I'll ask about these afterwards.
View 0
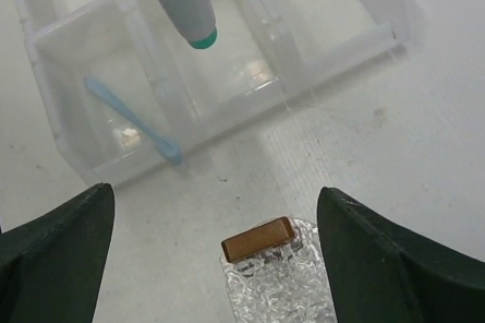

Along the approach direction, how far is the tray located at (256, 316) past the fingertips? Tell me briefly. Estimated 5.6 cm.
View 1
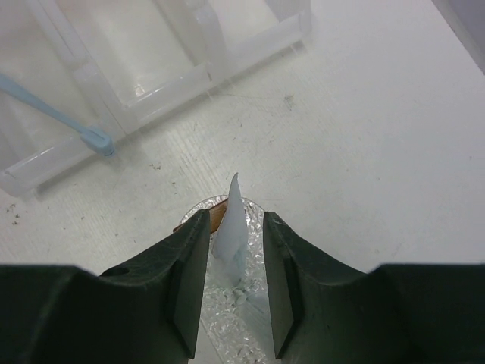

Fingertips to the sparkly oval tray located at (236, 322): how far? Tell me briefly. Something like 20.6 cm.
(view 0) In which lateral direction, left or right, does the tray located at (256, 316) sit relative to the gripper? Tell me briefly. Going by the photo, right.
